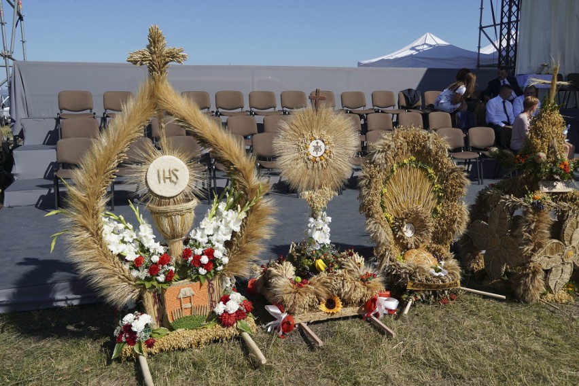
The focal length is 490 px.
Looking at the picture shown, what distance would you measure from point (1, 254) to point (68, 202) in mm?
2045

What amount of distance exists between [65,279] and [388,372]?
2.51m

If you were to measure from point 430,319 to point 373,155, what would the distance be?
1.27m

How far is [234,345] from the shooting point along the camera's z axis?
10.3ft

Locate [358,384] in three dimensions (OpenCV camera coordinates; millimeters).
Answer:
(387, 1078, 2771)

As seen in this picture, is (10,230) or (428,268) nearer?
(428,268)

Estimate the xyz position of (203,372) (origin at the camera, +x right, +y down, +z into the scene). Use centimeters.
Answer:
(-50, 104, 286)

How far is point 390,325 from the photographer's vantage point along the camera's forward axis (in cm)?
340

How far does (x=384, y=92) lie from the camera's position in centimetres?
1030

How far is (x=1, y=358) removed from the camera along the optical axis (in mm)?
2973

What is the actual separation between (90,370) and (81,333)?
1.51ft

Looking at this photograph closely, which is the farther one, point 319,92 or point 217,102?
point 217,102

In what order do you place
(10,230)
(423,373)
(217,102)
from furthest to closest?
1. (217,102)
2. (10,230)
3. (423,373)

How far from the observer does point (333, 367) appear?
293cm

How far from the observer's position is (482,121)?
937 centimetres

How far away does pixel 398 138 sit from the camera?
383cm

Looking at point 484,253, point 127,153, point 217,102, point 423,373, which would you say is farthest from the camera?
point 217,102

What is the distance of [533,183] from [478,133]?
4.48 metres

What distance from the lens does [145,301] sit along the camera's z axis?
10.0 feet

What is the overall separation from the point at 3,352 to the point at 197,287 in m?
1.24

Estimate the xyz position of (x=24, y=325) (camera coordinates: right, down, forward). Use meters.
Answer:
(-1.81, 0.90, 3.38)

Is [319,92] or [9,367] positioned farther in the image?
[319,92]

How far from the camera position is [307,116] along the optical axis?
3547 millimetres
